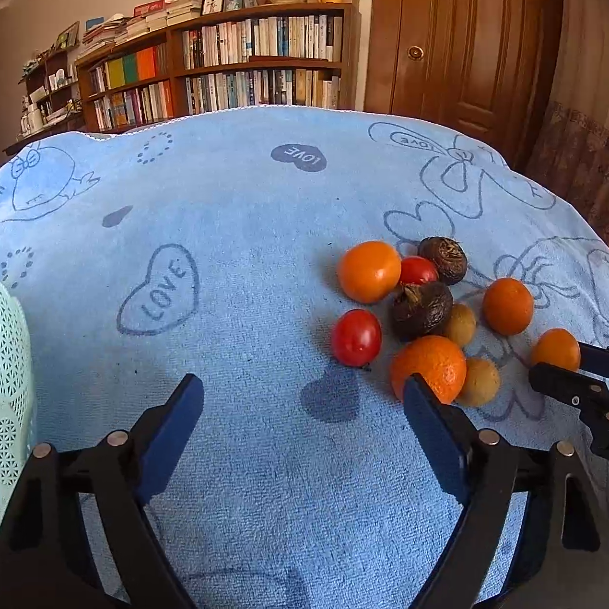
In the real world, how wide is the red tomato @ [356, 334]? Report lengths in mm. Format: JSON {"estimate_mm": 26}
Can you see whether the red tomato @ [356, 334] or the orange fruit @ [436, 358] is farther from the camera? Format: JSON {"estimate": "red tomato"}
What is the direct line distance between the orange fruit @ [436, 358] and the blue patterned cloth @ [156, 254]? Report lengths in mm. Format: JSON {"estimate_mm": 201}
